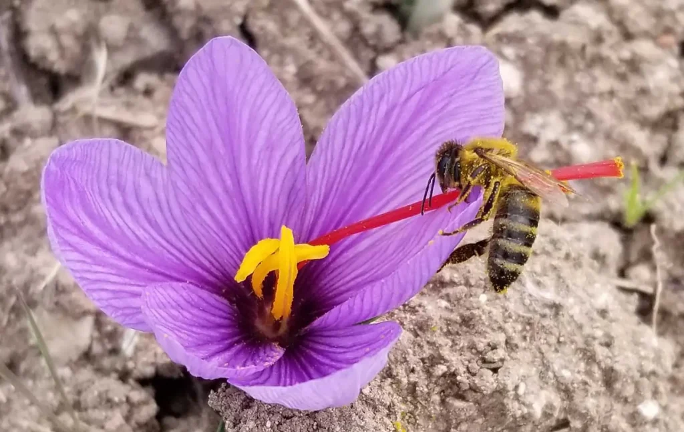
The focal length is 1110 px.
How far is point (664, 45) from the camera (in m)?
0.14
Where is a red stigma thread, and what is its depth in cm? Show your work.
Location: (450, 196)
Edges: (310, 242), (622, 163)
Span in the image = sqrt((622 - 310)^2 + (242 - 163)^2) = 322 px
Physical span ≈ 2.5 cm
Distance = focal length * physical span / span in the image = 1110 * 2.5 / 322 = 8.6 cm
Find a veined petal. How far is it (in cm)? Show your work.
Location: (236, 150)
Edges: (220, 39), (234, 275)
Span in the image = sqrt((234 - 220)^2 + (275 - 39)^2) = 236 px
Physical span ≈ 1.9 cm
Distance = focal length * physical span / span in the image = 1110 * 1.9 / 236 = 8.9 cm
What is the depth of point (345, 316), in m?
0.09
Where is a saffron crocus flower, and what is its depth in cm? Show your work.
Location: (267, 219)
Edges: (79, 284), (500, 134)
Span in the image = sqrt((500 - 79)^2 + (284 - 134)^2) = 447 px
Physical span ≈ 3.5 cm
Distance = focal length * physical span / span in the image = 1110 * 3.5 / 447 = 8.7 cm
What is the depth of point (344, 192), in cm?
9.2
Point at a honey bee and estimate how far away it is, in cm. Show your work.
Location: (499, 198)
Edges: (475, 140), (521, 271)
Span in the image = sqrt((521 - 475)^2 + (271 - 140)^2) = 139 px
Physical span ≈ 1.1 cm
Distance = focal length * physical span / span in the image = 1110 * 1.1 / 139 = 8.8 cm
